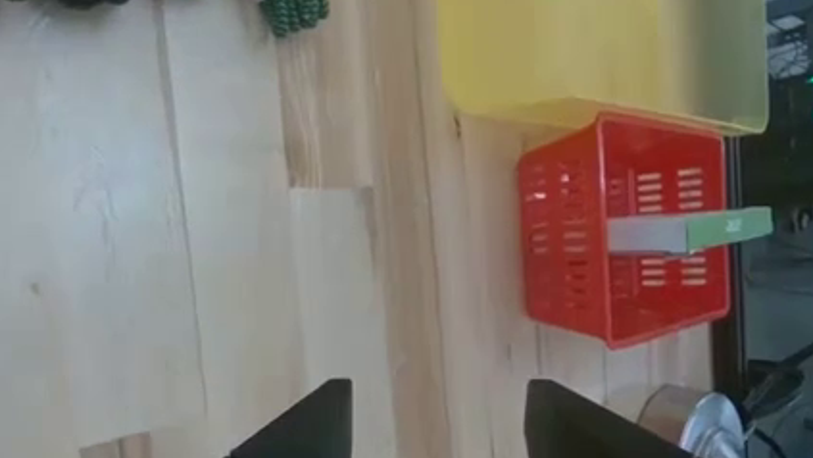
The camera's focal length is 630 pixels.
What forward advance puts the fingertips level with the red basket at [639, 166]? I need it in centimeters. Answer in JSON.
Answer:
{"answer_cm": 32}
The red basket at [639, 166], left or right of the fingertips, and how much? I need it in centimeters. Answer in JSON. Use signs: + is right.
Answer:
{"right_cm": 16}
